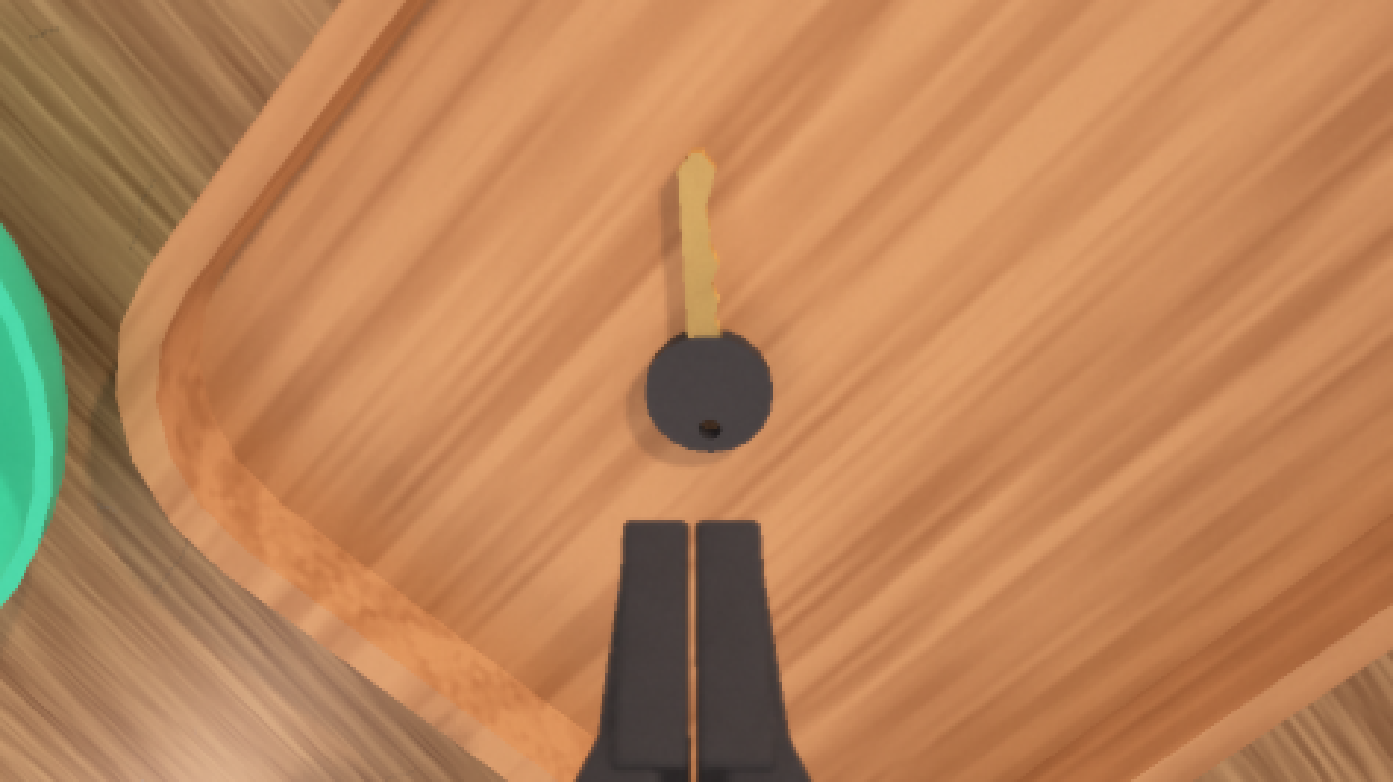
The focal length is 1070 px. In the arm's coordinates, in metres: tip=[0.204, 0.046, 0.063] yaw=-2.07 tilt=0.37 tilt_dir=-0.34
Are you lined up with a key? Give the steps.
Key: pixel (706, 354)
Spot straight below the gripper: (712, 345)
Error right in the picture ~ -0.002 m
Error up in the picture ~ -0.001 m
Picture right, in the arm's axes = (cos(yaw), sin(yaw)) = (cos(-2.07), sin(-2.07)) = (-0.479, -0.878)
Picture up, in the arm's axes = (-sin(yaw), cos(yaw)) = (0.878, -0.479)
Move = error right * picture right + error up * picture up = -0.002 * (-0.479, -0.878) + (-0.001) * (0.878, -0.479) = (0.000, 0.002) m
New position = tip + move = (0.204, 0.046) + (0.000, 0.002) = (0.204, 0.048) m
Length of the move = sqrt(0.000**2 + 0.002**2) = 0.002 m
Lined up (within 0.02 m)? 0.002 < 0.02, so yes
